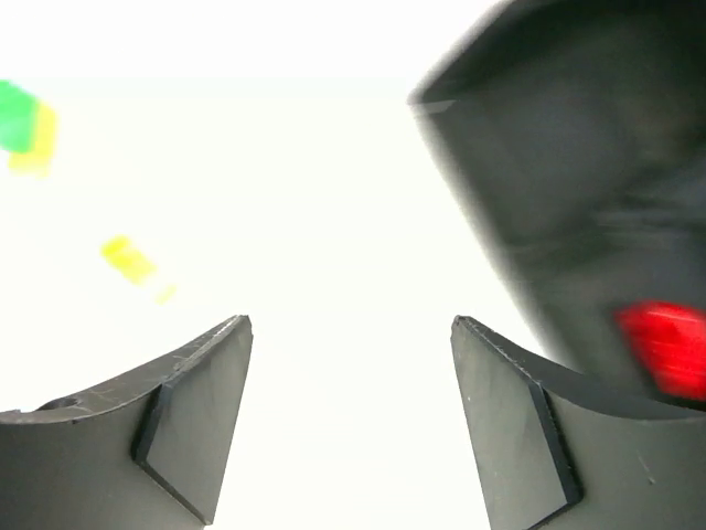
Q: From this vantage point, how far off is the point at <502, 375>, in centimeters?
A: 9.7 cm
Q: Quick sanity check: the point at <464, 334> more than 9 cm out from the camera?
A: Yes
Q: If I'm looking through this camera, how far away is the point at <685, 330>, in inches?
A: 9.6 in
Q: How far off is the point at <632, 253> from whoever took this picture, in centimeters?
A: 25.4 cm
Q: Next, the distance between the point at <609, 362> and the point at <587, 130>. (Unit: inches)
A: 5.5 in
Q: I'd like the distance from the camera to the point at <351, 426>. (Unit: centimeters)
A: 25.0 cm
